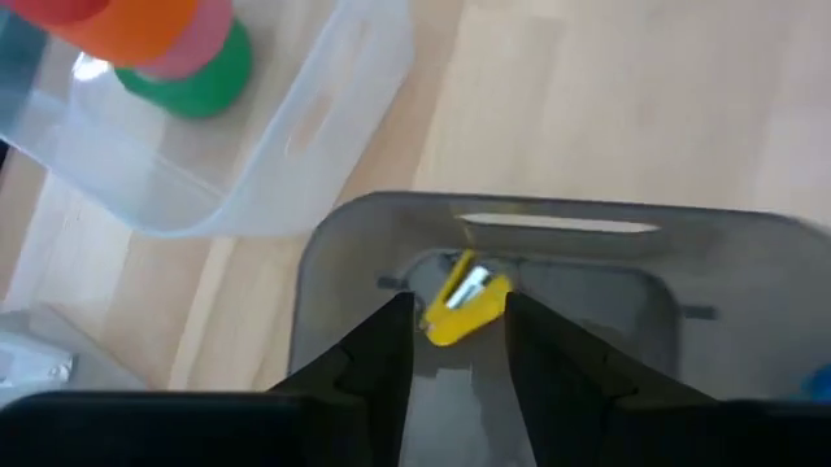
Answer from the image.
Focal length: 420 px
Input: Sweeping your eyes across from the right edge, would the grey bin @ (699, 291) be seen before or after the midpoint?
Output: Before
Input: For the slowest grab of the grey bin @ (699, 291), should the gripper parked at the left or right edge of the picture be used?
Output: Left
